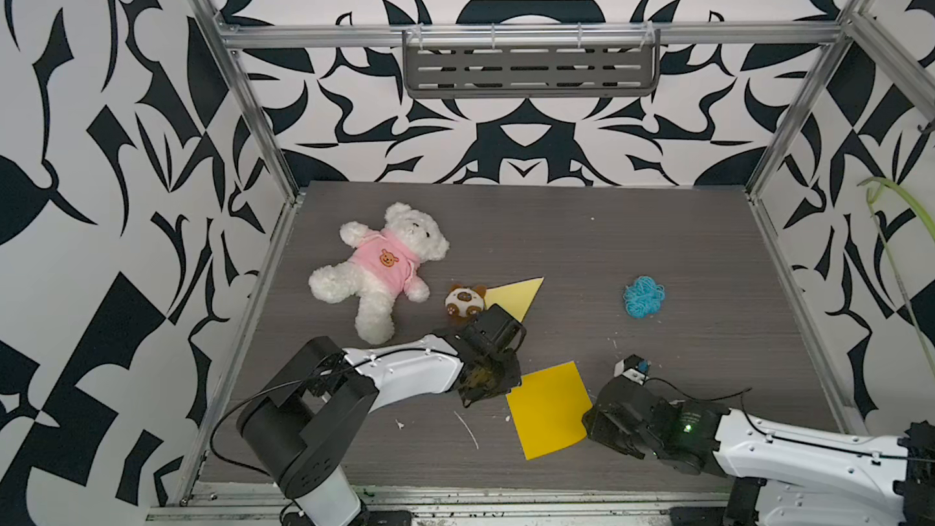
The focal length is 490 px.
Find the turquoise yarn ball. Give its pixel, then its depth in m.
(642, 298), 0.999 m
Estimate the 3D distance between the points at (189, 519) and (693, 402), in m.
0.794
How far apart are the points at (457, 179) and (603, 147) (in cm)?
37.1
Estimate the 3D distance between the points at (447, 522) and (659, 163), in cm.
91.4
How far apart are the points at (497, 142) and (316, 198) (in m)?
0.476
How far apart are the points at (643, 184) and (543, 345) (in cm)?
54.7
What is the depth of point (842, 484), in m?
0.481
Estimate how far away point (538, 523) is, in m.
0.768
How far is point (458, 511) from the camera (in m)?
0.782
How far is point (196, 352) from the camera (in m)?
0.901
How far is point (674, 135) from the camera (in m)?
1.150
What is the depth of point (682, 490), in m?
0.801
